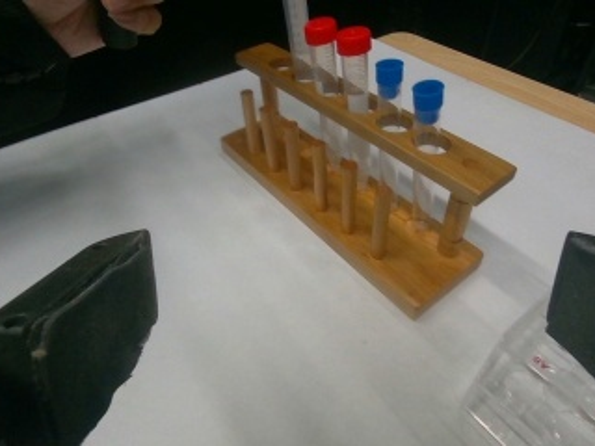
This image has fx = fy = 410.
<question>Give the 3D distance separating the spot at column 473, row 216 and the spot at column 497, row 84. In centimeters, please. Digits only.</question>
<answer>27.2</answer>
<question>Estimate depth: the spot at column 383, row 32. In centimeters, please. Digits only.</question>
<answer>148.1</answer>
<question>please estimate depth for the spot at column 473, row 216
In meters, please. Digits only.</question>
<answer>0.309</answer>
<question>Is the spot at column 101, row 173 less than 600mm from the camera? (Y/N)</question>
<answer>Y</answer>
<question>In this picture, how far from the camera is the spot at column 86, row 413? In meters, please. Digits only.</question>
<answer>0.065</answer>
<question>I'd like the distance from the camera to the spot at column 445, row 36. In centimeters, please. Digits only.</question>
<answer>145.5</answer>
